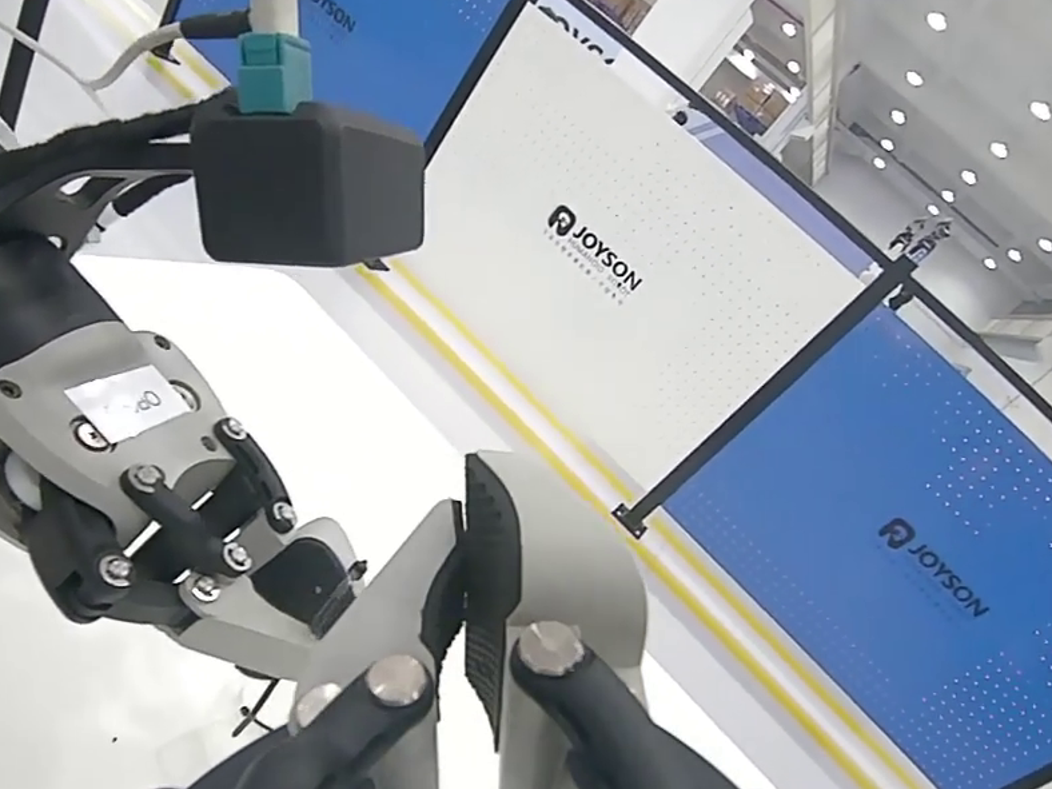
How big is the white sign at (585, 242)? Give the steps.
Actual size ≈ 121.6 cm
Opposite edges: (455, 126), (752, 390)
Apparent size = √((752 - 455)² + (390 - 126)²) = 397 px
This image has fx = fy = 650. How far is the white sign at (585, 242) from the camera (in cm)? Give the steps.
Distance = focal length · actual size / apparent size = 650 · 121.6 / 397 = 199.1 cm
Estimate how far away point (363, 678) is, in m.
0.084
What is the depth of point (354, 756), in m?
0.075
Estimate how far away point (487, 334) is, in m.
2.137
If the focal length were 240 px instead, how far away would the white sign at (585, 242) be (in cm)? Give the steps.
Distance = focal length · actual size / apparent size = 240 · 121.6 / 397 = 73.5 cm
